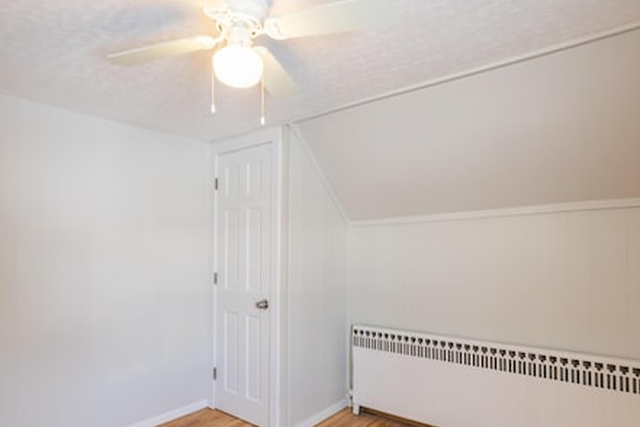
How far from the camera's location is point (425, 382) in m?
2.86

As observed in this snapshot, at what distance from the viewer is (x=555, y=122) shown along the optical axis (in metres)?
2.20

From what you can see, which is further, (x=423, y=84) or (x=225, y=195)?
(x=225, y=195)

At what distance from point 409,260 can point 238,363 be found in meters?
1.52

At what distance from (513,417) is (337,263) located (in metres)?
1.54

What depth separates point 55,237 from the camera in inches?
97.6

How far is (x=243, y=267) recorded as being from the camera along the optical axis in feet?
10.3

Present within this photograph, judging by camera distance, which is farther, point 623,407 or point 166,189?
point 166,189

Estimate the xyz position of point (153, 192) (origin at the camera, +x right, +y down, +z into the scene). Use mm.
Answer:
(-1231, -153, 2982)

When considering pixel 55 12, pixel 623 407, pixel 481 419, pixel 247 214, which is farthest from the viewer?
pixel 247 214

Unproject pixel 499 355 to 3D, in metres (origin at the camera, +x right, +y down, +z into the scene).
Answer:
(1.12, 0.88, 2.60)

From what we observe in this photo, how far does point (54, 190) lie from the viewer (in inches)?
97.8

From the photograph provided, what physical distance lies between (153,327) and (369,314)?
1.65 m

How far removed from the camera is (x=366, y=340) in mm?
3150

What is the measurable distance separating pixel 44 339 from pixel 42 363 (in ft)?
0.48

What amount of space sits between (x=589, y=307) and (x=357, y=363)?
1.60 metres

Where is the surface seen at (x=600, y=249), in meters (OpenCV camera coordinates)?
(1.60, 0.21, 2.42)

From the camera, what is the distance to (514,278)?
2.69 m

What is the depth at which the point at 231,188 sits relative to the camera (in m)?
3.24

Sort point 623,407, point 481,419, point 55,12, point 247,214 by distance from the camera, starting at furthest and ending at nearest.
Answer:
1. point 247,214
2. point 481,419
3. point 623,407
4. point 55,12

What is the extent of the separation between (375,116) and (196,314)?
2041 millimetres

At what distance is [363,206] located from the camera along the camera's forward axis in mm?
3223

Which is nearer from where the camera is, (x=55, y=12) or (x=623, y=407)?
(x=55, y=12)
